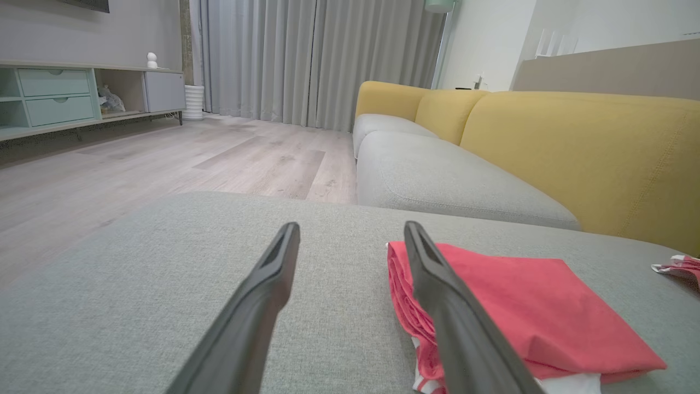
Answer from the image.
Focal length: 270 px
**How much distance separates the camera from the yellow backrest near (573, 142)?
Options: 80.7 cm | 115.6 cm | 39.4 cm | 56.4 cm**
80.7 cm

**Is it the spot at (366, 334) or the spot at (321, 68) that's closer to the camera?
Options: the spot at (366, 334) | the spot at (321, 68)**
the spot at (366, 334)

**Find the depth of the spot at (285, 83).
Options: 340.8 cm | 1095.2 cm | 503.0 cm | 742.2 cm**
340.8 cm

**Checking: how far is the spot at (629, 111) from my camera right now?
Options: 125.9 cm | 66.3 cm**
66.3 cm

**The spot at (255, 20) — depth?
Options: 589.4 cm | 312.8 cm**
312.8 cm

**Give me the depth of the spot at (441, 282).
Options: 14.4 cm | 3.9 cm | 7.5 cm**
7.5 cm

